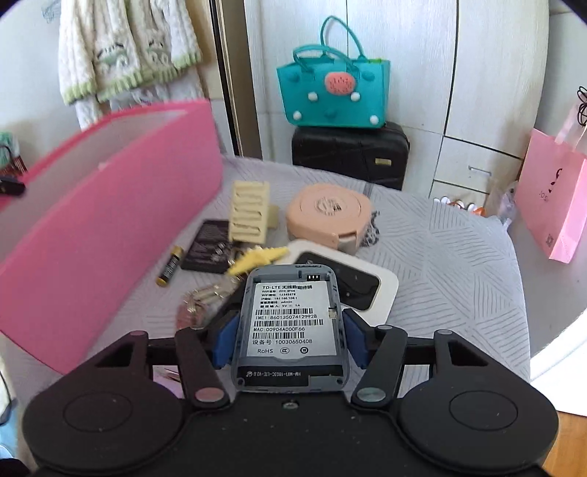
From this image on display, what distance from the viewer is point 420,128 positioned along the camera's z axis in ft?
2.71

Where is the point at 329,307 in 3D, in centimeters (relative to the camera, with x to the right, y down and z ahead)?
(1.9, 2.5, 12.9)

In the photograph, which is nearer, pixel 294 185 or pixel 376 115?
pixel 294 185

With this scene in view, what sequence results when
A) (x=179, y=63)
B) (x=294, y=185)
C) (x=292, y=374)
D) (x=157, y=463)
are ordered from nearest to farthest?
(x=157, y=463) < (x=292, y=374) < (x=294, y=185) < (x=179, y=63)

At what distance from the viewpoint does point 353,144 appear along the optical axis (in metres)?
0.74

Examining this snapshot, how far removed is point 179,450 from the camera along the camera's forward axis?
0.04 m

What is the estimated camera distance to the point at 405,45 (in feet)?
2.06

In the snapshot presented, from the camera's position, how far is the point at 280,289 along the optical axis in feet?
0.46

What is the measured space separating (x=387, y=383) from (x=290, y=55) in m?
1.03

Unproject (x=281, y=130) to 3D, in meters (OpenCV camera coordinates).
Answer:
(-0.031, -0.506, 1.029)

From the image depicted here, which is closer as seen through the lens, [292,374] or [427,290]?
[292,374]

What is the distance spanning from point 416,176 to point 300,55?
2.104ft

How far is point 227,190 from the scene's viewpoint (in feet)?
1.05

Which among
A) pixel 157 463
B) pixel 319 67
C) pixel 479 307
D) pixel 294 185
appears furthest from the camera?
pixel 319 67

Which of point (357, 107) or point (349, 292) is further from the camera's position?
point (357, 107)

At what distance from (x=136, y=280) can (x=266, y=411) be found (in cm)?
22.5

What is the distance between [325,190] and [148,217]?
17.3cm

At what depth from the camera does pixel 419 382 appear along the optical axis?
15.9 centimetres

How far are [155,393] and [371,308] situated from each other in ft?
0.54

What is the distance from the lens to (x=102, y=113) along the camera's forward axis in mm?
755

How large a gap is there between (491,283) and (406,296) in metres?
0.10

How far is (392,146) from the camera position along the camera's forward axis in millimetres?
720

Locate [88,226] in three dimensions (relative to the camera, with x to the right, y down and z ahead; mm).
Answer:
(-150, -21, 162)
